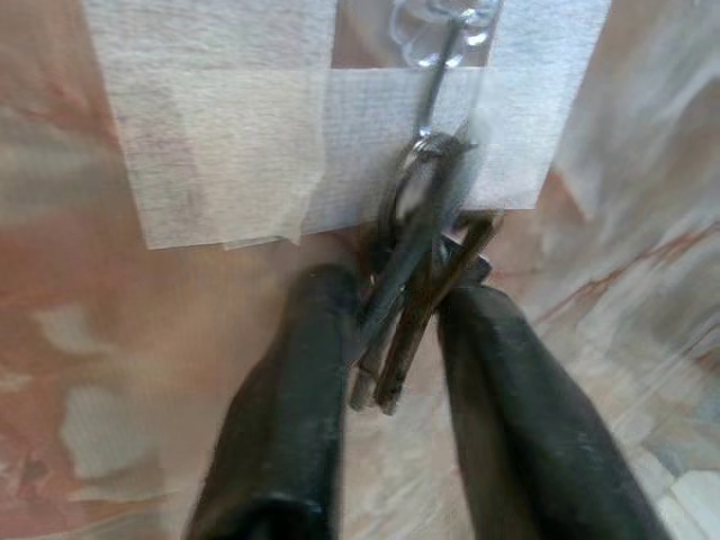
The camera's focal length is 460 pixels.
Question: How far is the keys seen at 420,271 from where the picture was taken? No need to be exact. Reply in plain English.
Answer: Roughly 10 cm.

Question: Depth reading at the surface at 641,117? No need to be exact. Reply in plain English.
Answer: 14 cm, roughly.

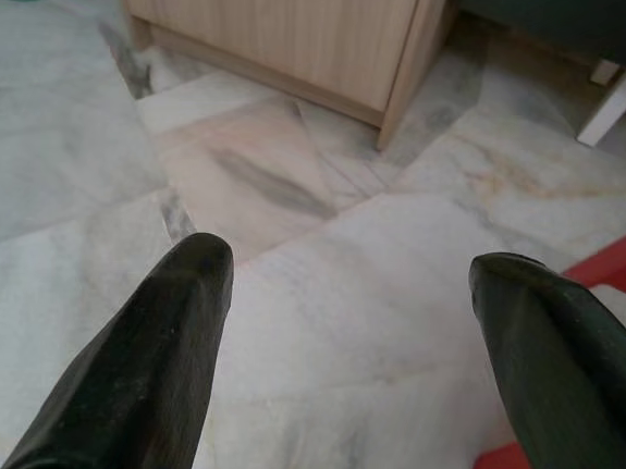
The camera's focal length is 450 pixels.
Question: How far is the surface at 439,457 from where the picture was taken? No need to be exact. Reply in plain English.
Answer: Roughly 56 cm.

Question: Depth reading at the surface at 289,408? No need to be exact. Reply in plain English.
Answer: 58 cm, roughly.

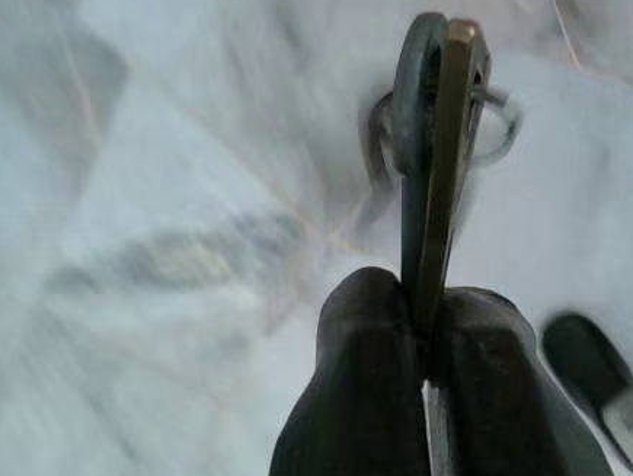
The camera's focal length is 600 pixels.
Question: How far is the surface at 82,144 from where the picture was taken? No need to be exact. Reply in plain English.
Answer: Roughly 86 cm.

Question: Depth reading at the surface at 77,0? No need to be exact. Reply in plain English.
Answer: 88 cm, roughly.

